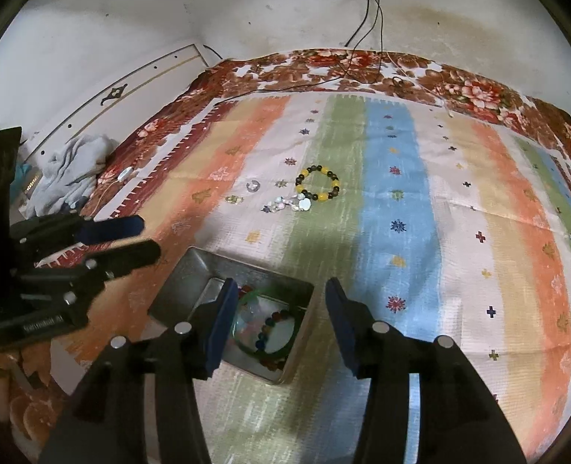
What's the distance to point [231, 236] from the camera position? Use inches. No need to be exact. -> 12 in
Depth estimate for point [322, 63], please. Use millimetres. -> 755 mm
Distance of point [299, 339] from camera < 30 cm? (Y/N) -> Y
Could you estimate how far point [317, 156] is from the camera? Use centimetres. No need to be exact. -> 41 cm
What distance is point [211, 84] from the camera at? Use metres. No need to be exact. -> 0.82 m
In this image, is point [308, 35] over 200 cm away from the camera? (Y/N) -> N
